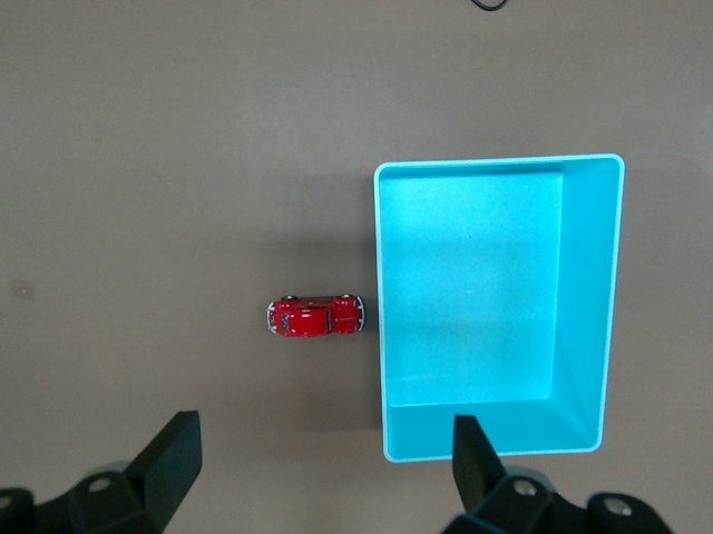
> If x were measured leftward from the right edge, which of the box at x=585, y=334 and the image centre would have the higher x, the centre or the object?
the centre
> If the box at x=585, y=334 were dragged vertically to the bottom of the photo, would the bottom-right quarter contain it?
yes
